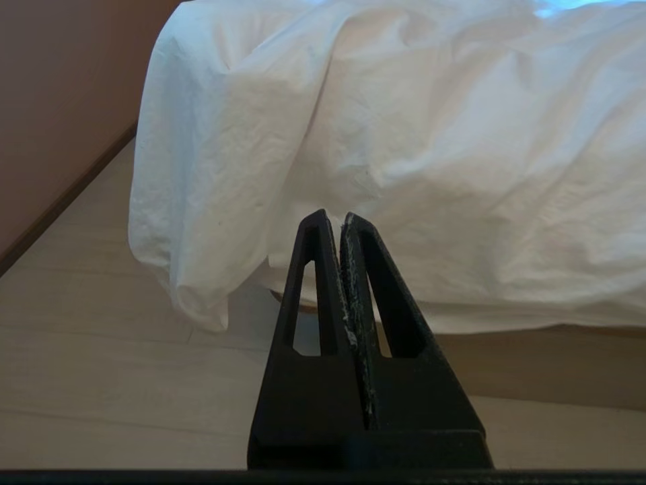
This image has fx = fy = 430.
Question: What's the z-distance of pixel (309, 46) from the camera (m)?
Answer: About 0.436 m.

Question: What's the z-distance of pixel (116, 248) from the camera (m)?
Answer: About 1.174 m.

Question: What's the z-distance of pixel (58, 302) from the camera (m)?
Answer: About 1.032 m.

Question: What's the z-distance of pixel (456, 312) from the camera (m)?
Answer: About 0.566 m.

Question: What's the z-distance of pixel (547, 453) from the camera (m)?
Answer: About 0.795 m.

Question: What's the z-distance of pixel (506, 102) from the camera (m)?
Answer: About 0.460 m.

